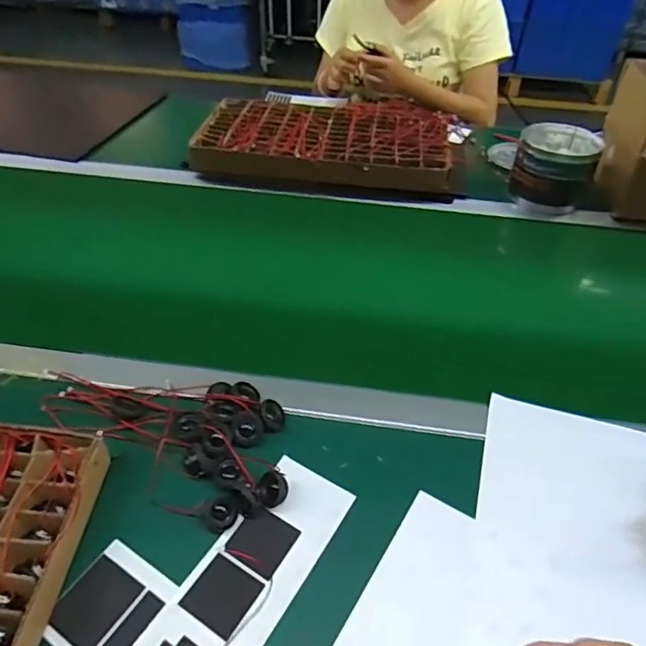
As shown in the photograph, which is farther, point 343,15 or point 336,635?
point 343,15

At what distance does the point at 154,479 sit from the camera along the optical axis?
19.89 inches

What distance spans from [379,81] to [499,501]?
3.152 feet

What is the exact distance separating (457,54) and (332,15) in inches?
12.79

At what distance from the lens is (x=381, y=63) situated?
3.699 feet

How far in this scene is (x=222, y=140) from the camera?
921 millimetres

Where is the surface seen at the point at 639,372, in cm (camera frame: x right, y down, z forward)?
(83.9, 13.1, 140.0)

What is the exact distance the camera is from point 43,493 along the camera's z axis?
1.449ft

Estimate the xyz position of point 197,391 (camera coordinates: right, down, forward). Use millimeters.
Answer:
(-135, 73, 567)

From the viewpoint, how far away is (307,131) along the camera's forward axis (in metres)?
0.965

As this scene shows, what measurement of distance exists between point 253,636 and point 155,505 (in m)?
0.155

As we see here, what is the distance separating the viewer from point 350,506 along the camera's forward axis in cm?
48.5

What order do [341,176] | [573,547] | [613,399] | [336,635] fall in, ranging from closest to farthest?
[336,635] < [573,547] < [341,176] < [613,399]

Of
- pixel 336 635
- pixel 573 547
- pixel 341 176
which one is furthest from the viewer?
pixel 341 176

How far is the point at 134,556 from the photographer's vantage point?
0.446m

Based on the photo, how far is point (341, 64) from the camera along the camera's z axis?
112.7 cm

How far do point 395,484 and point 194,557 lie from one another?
193 mm

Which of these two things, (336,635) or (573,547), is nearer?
(336,635)

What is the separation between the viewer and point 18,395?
593mm

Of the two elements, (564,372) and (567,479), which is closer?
(567,479)

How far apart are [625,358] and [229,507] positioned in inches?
51.01

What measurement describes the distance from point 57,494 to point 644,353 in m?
1.417

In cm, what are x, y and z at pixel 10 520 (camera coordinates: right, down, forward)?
(-24.9, 15.8, 42.1)
